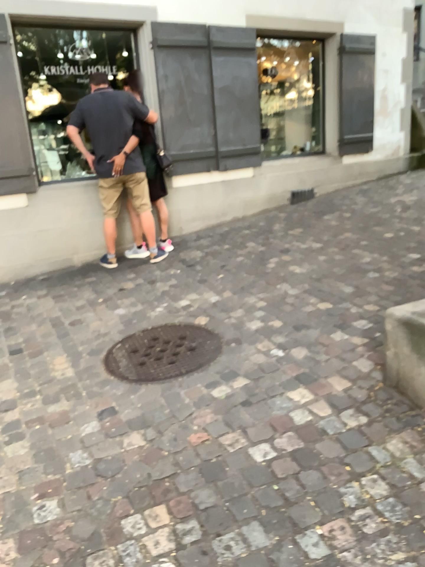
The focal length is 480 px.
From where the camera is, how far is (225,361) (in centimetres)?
263

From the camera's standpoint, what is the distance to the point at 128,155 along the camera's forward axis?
425 cm

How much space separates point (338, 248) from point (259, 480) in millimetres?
2813

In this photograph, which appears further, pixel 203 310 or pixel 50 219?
pixel 50 219

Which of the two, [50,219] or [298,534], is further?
[50,219]

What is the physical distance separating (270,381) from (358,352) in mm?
539

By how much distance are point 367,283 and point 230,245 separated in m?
1.56

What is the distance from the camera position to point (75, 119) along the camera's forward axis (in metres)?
4.12

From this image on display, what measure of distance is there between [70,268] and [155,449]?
2.90 metres

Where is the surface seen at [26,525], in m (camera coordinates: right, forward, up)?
(-0.66, 1.69, -0.86)

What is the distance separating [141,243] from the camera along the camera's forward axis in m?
4.61

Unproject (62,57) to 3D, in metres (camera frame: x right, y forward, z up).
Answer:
(-1.38, 4.34, 2.05)

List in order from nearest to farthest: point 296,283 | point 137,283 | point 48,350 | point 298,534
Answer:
point 298,534, point 48,350, point 296,283, point 137,283

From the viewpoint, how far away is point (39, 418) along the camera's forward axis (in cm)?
227

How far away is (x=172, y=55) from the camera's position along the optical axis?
4.74m

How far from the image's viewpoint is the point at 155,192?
460 cm

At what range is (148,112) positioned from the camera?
14.0 ft

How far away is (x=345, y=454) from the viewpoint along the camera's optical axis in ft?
6.22

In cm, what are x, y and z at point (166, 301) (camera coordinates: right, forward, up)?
(-35, 355, -14)

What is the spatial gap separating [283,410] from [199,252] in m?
2.56

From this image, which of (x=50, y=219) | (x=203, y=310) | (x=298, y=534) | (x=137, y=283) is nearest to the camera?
(x=298, y=534)

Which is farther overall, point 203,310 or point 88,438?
point 203,310

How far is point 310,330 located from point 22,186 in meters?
2.84
